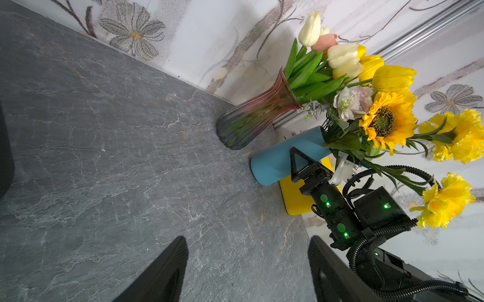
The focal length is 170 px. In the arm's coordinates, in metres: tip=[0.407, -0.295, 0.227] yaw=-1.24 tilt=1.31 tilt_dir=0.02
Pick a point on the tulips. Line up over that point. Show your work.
Tulips: pixel (340, 53)
Spot straight below the gripper: (114, 275)
Offset right in the picture ≈ 0.106 m
Offset up in the picture ≈ 0.259 m
Picture right, in the arm's axes = (cos(yaw), sin(yaw)) = (cos(-1.24), sin(-1.24)) = (0.325, -0.946)
Picture up, in the arm's axes = (-sin(yaw), cos(yaw)) = (0.946, 0.325)
Move = offset right · picture right + offset up · picture up = 0.106 · (0.325, -0.946) + 0.259 · (0.946, 0.325) = (0.279, -0.016) m
Goal = tip + move = (0.407, -0.295) + (0.279, -0.016) = (0.686, -0.311) m
Length of the move = √(0.279² + (-0.016)²) = 0.279 m
Already lined up (within 0.02 m)? 0.279 ≥ 0.02, so no
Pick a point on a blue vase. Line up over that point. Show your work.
Blue vase: pixel (272, 161)
Spot straight below the gripper: (114, 275)
Offset right in the picture ≈ 0.243 m
Offset up in the picture ≈ 0.244 m
Picture right, in the arm's axes = (cos(yaw), sin(yaw)) = (cos(-1.24), sin(-1.24)) = (0.325, -0.946)
Picture up, in the arm's axes = (-sin(yaw), cos(yaw)) = (0.946, 0.325)
Move = offset right · picture right + offset up · picture up = 0.243 · (0.325, -0.946) + 0.244 · (0.946, 0.325) = (0.310, -0.151) m
Goal = tip + move = (0.407, -0.295) + (0.310, -0.151) = (0.717, -0.446) m
Length of the move = √(0.310² + (-0.151)²) = 0.345 m
Already lined up (within 0.02 m)? 0.345 ≥ 0.02, so no
